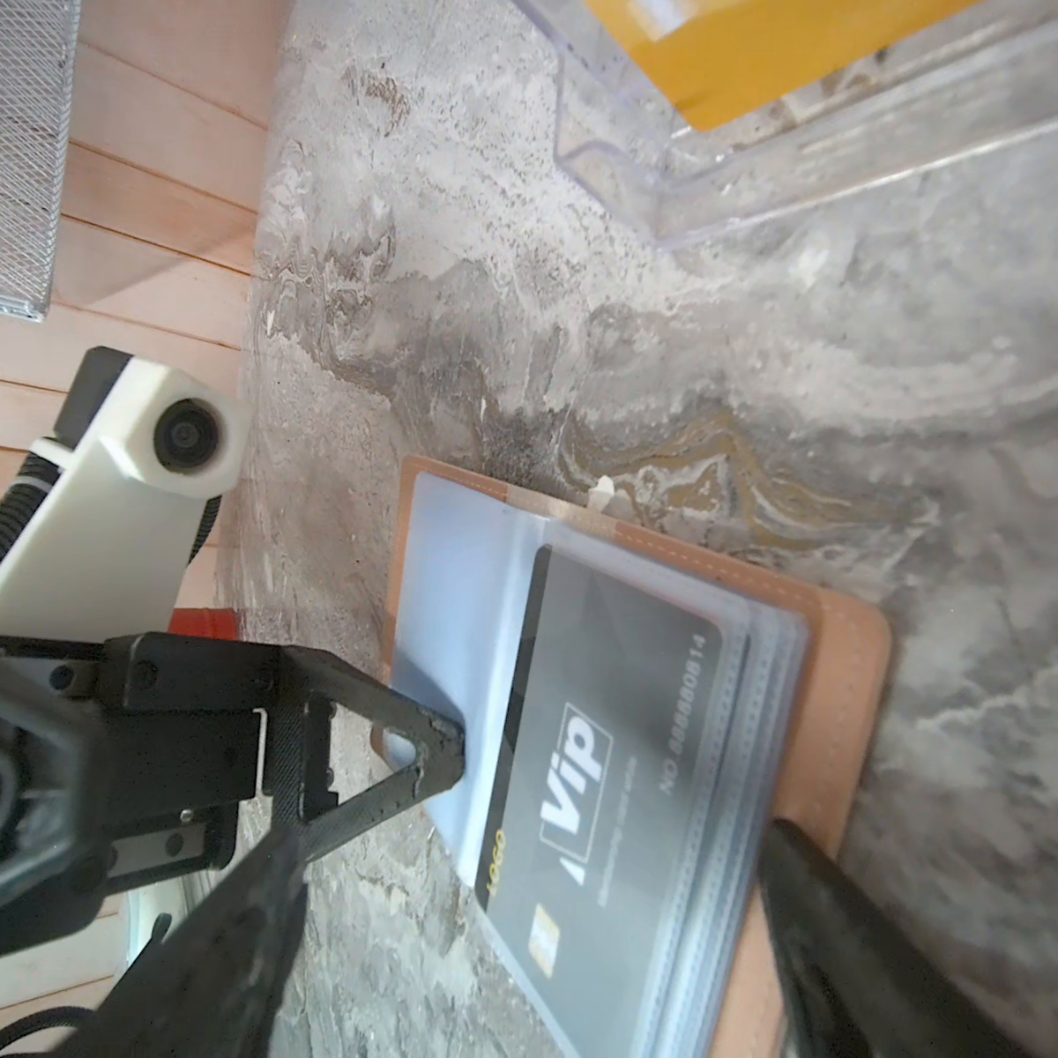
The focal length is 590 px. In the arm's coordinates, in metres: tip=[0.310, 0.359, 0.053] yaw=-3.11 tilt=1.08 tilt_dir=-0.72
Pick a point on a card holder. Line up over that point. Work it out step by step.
Card holder: at (838, 698)
Going straight down, the gripper lands at: (640, 825)
Gap right in the image ≈ 0.035 m
Gap up in the image ≈ 0.024 m
Image right, in the arm's axes = (cos(yaw), sin(yaw)) = (cos(-3.11), sin(-3.11)) = (-1.000, -0.032)
Image up, in the arm's axes = (-sin(yaw), cos(yaw)) = (0.032, -1.000)
Move = gap right × image right + gap up × image up = 0.035 × (-1.000, -0.032) + 0.024 × (0.032, -1.000) = (-0.034, -0.025) m
New position = tip + move = (0.310, 0.359) + (-0.034, -0.025) = (0.276, 0.334) m
Length of the move = √((-0.034)² + (-0.025)²) = 0.042 m
Lined up before the move (within 0.02 m)? 0.042 ≥ 0.02, so no
